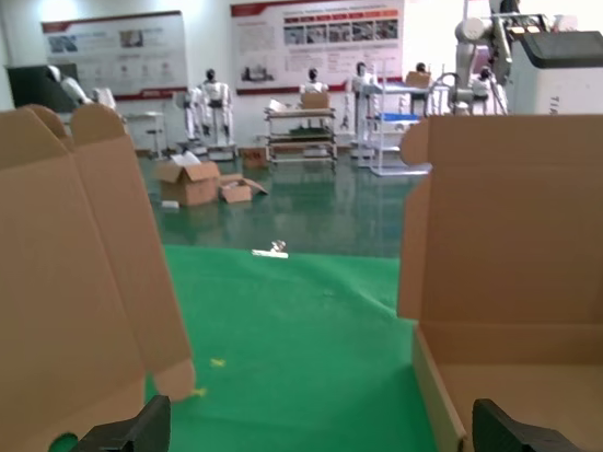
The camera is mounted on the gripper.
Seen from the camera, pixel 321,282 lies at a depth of 615 mm.
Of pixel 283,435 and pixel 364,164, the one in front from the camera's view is pixel 283,435.
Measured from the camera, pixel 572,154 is 359 mm away.
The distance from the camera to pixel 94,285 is 348 mm.
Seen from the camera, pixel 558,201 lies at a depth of 373 mm.
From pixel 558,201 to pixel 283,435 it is 315 mm.
